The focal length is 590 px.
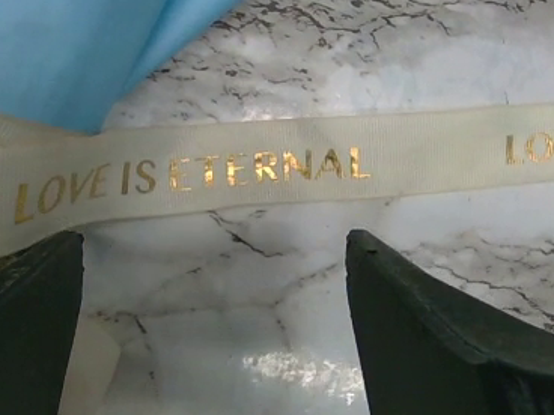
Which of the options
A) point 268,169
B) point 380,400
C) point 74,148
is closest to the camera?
point 380,400

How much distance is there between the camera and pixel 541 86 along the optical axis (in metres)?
0.194

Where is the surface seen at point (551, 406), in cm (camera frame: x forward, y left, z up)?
(5.5, -2.4, -1.8)

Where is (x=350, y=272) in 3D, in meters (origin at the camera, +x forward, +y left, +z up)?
(0.149, -0.018, -0.016)

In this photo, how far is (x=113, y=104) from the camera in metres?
0.166

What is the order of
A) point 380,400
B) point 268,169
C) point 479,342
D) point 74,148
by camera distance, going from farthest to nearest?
point 268,169
point 74,148
point 380,400
point 479,342

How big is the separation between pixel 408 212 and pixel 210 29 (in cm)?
8.3

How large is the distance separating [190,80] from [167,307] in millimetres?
68

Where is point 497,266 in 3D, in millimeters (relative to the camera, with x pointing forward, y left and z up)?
(195, -70, -19)

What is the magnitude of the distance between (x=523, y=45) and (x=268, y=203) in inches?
3.81

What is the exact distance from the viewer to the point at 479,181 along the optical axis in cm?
19.2

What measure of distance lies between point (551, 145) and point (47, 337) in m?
0.163

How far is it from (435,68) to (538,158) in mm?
45

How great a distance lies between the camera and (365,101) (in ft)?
0.599

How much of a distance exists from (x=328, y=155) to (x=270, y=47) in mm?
37

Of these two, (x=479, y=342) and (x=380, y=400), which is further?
(x=380, y=400)

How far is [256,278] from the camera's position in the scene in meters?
0.180

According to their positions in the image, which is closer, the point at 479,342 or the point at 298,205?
the point at 479,342

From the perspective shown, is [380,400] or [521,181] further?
[521,181]

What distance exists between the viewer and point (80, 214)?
0.165 meters

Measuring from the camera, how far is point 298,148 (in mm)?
179

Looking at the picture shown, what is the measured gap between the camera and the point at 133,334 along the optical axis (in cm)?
17.4

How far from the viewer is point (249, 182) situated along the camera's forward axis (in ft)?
0.581
